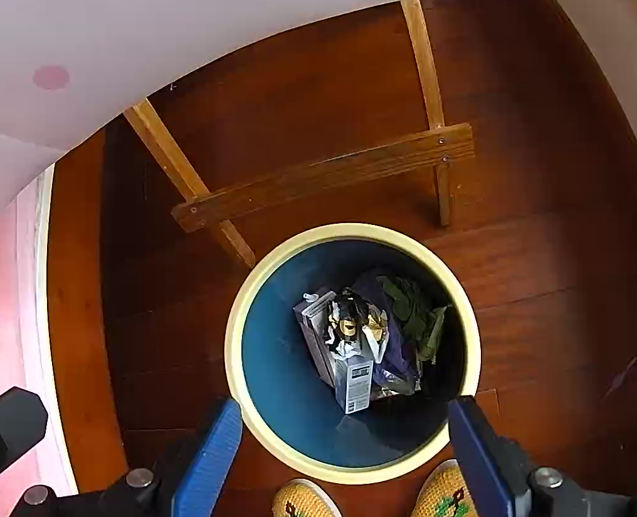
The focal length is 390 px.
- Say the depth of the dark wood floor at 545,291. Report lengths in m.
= 0.563
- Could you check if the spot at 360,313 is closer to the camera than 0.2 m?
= no
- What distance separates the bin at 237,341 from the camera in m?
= 0.394
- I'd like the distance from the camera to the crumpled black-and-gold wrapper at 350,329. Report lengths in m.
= 0.481
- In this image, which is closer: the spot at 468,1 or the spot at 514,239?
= spot at 514,239
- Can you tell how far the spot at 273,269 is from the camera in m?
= 0.405
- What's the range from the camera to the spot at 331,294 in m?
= 0.500
